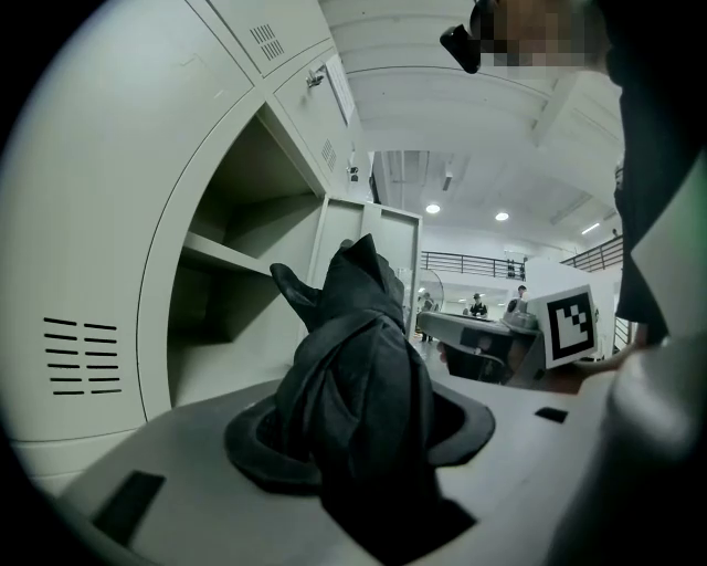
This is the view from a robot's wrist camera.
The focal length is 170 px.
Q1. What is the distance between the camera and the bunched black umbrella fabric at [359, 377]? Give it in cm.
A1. 7.1 cm

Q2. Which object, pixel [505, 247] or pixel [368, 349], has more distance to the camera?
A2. pixel [505, 247]

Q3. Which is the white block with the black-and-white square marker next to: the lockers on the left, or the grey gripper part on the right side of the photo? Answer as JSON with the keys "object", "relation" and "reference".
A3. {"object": "white block with marker", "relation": "next to", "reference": "grey gripper part"}

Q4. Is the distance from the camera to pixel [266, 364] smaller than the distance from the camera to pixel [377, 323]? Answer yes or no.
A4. no

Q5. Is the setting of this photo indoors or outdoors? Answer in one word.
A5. Indoors

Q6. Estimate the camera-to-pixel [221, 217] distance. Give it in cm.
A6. 46.4 cm

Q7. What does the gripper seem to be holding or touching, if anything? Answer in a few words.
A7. Bunched black fabric

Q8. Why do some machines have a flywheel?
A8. A flywheel stores energy as it spins, which helps keep the machine's speed steady.

